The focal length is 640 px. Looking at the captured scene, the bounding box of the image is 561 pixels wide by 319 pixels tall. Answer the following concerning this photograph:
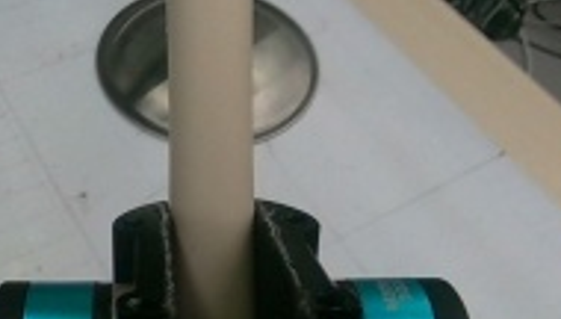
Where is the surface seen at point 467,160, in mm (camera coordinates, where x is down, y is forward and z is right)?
(3, 430, 112)

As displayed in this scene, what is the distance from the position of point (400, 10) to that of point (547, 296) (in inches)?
9.36

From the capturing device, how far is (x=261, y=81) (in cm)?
42.9

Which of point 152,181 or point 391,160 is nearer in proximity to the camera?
point 152,181

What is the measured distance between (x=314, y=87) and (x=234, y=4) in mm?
341

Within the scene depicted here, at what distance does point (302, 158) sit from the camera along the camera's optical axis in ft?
1.334

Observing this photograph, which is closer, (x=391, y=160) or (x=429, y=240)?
(x=429, y=240)

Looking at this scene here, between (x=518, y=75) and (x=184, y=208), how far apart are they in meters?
0.451

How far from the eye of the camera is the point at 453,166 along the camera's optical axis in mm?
425

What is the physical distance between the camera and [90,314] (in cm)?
7.7

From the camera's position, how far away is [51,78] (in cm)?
40.6

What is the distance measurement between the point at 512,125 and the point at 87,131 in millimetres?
277

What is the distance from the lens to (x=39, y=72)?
40.8 centimetres

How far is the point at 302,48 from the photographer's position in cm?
45.5

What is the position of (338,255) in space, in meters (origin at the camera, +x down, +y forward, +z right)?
(0.054, 0.368, 0.030)

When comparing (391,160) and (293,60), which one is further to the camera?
(293,60)

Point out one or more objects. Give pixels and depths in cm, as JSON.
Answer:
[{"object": "wooden spoon", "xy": [211, 101], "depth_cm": 9.7}]

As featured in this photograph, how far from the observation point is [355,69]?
46.2 centimetres
